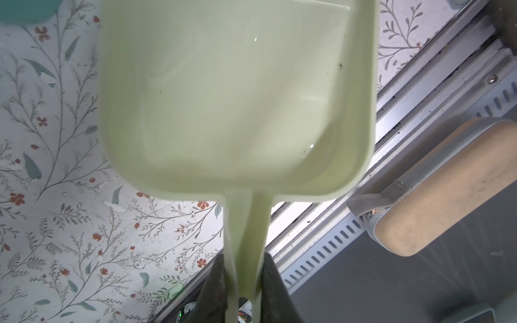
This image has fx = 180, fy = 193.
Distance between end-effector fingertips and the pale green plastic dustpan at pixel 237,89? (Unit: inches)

3.5 inches.

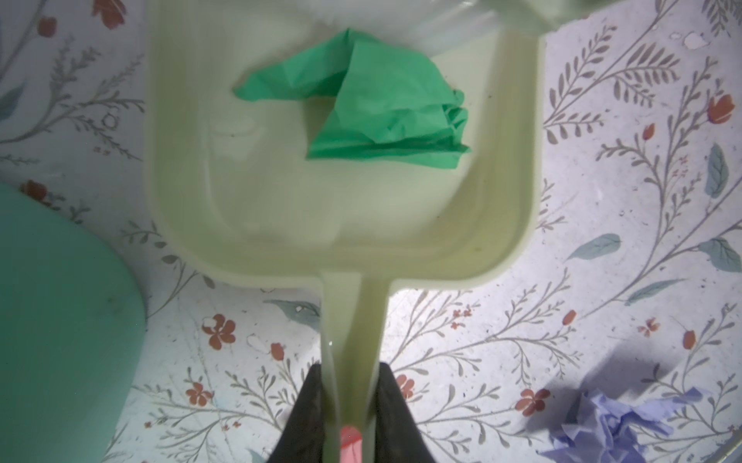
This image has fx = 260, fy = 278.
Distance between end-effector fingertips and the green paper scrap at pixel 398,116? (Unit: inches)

3.5 inches.

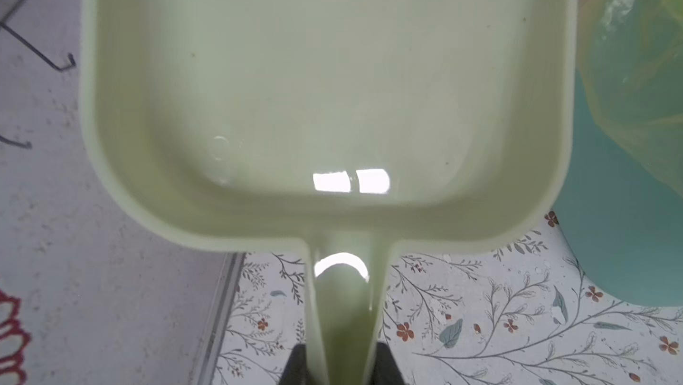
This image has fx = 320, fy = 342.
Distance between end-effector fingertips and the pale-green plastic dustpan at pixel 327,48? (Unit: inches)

3.5 inches.

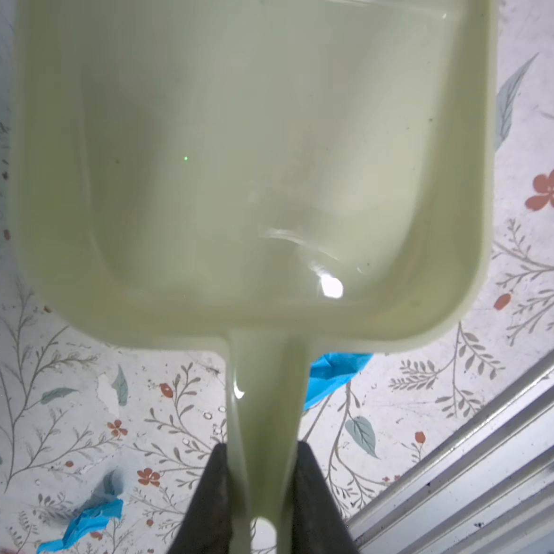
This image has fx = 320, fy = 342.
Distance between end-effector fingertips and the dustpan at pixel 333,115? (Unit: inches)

4.3 inches.

